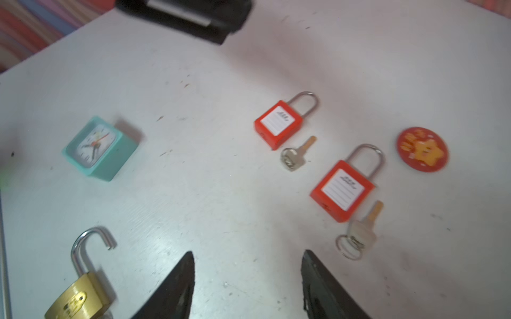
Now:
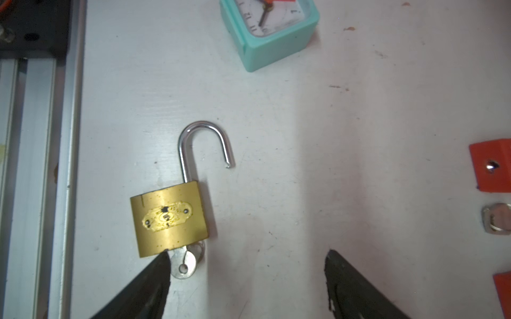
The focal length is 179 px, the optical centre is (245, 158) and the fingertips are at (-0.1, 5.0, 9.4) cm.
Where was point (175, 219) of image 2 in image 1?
[74, 309]
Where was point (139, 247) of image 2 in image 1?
out of view
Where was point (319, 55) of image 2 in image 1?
[148, 143]
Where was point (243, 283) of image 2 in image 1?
out of view
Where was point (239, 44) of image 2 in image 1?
[86, 175]
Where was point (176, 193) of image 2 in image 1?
[72, 290]
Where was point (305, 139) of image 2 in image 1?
[156, 197]
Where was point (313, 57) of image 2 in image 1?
[145, 146]
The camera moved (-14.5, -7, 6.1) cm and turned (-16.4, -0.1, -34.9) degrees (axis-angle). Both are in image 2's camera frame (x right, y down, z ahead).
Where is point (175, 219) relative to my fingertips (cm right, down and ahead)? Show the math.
Match in image 1: (74, 309)
Lens distortion: small
Corrected for the turn = (74, 309) rotated by (16.4, 0.1, 34.9) degrees = (55, 135)
Shift in x = 55 − 175 = -120 px
Pixels from centre = 55 − 245 = -190 px
Depth = (focal length × move right − pixels from centre × move ahead) / shift = (179 × (-14.5) − (-190) × 6.1) / (-120) = (-2595.5 − (-1159)) / (-120) = -1436.5 / (-120) = 12.0 cm
Right of the camera ≈ -4.7 cm
Down from the camera ≈ 3.8 cm
Offset = (right, down, depth) − fingertips = (-4.7, 3.8, 12.0) − (-0.1, 5.0, 9.4) = (-4.6, -1.2, 2.6) cm
Between the fingers? no
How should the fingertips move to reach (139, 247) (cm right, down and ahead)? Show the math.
Match in image 1: out of view, so can't triangulate
Depth ≈ 12.1 cm
Right of the camera ≈ -7.1 cm
Down from the camera ≈ 5.6 cm
Offset = (right, down, depth) − fingertips = (-7.1, 5.6, 12.1) − (-0.1, 5.0, 9.4) = (-7.0, 0.6, 2.7) cm
Between the fingers? no
